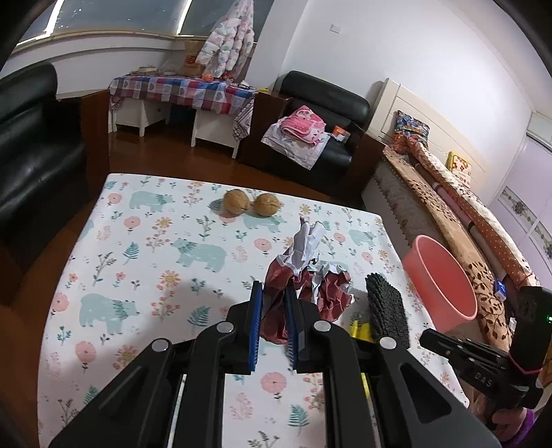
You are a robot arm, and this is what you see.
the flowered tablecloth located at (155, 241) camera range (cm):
22
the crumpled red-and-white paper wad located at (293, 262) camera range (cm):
12
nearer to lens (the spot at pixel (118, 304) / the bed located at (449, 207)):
spot at pixel (118, 304)
